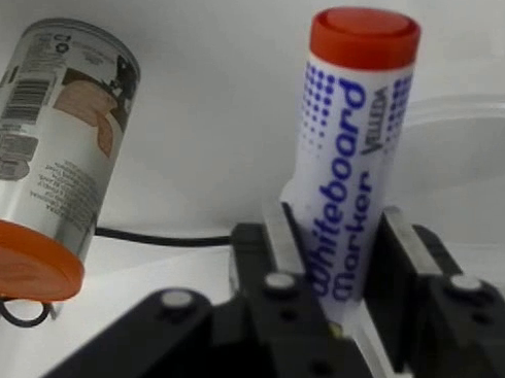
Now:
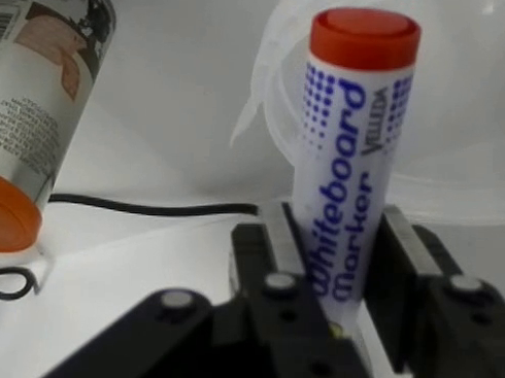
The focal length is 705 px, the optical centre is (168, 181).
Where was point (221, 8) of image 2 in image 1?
[241, 65]
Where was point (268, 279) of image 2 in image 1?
on the gripper
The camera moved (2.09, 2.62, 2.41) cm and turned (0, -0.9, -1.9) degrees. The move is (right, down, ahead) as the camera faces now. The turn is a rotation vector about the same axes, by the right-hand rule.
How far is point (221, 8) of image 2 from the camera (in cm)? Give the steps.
Same point in image 1: (241, 65)
Lens distortion: small
Without the rotation = (241, 65) rotated by (0, 0.9, 1.9) degrees = (256, 67)
Shift in y = 67 - 8 = 59 px
Pixels from centre = 67 - 181 = -114 px
Depth = (focal length * move down - pixels from centre * move ahead) / shift = (705 * 2.62 - (-114) * 2.41) / 59 = (1847.1 - (-274.74)) / 59 = 2121.84 / 59 = 36.0 cm
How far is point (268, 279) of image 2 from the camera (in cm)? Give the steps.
Same point in image 1: it moves with the camera, so can't triangulate
Depth ~ 13.0 cm
